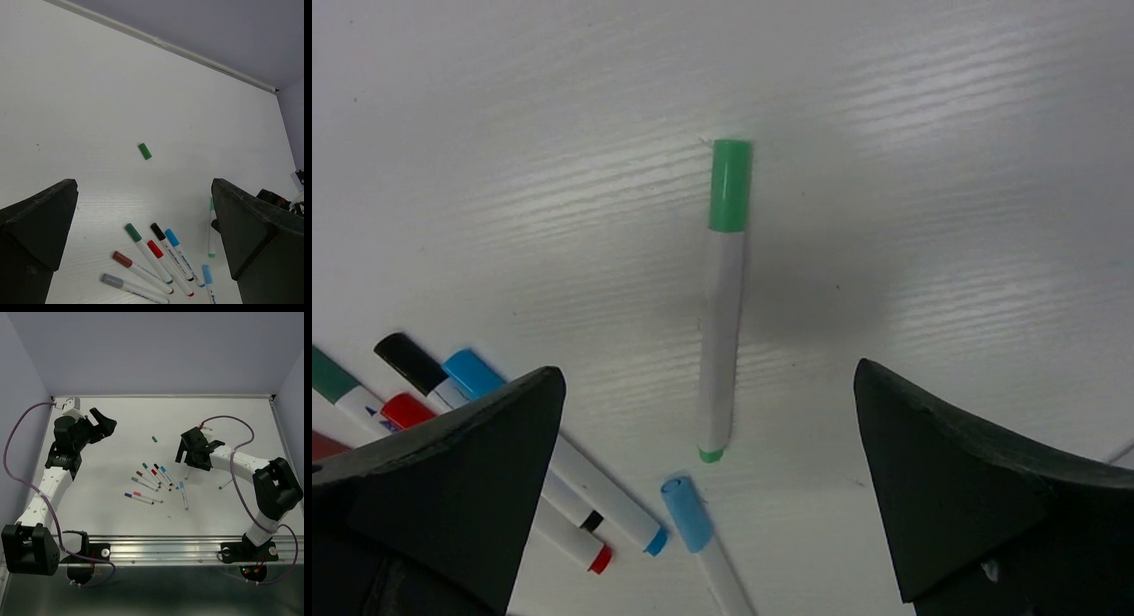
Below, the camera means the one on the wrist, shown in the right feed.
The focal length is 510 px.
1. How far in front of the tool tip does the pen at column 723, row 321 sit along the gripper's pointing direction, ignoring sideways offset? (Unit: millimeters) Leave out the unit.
39
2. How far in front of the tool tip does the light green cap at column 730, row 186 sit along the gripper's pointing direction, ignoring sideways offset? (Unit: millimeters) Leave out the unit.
64
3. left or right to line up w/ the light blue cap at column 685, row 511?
left
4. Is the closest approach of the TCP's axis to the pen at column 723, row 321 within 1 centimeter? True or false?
false
